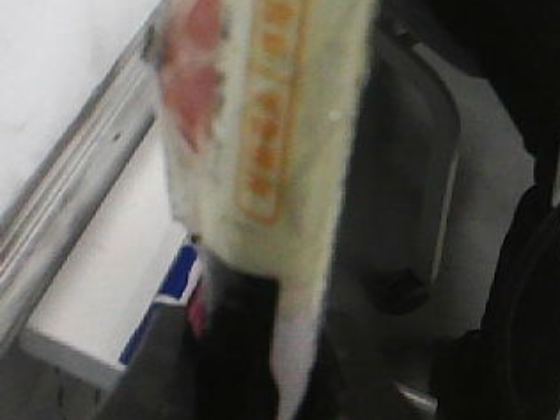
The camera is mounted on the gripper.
(1) distance camera point (328, 114)
Options: 8.5 cm | 1.5 cm | 4.8 cm | 2.7 cm
Solution: 8.5 cm
(2) How much distance lies between point (266, 18) and point (137, 401), point to point?
Options: 0.9 cm | 2.4 cm | 1.5 cm | 4.0 cm
Solution: 4.0 cm
(3) Estimate the distance between the camera and point (137, 401).
Options: 25.4 cm | 15.0 cm | 8.9 cm
Solution: 8.9 cm
(4) What is the distance between the camera and point (266, 18)?
Options: 16.8 cm | 7.8 cm
Solution: 7.8 cm
(5) How far away from the viewer does point (176, 13) sit?
Options: 10.0 cm | 21.4 cm
Solution: 10.0 cm
(6) What's the camera depth reading for point (204, 371)?
Options: 10.0 cm | 15.9 cm | 25.2 cm
Solution: 10.0 cm
